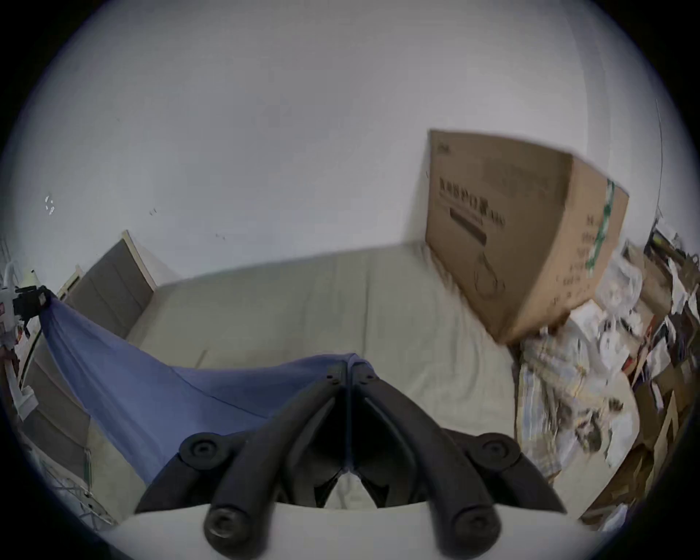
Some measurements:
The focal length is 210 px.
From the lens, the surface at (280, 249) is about 87.6 cm away.
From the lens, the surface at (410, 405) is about 6.9 cm away.
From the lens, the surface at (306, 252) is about 90.1 cm away.
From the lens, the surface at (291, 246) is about 87.5 cm away.
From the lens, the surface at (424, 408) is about 37.3 cm away.
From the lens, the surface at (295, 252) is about 89.4 cm away.
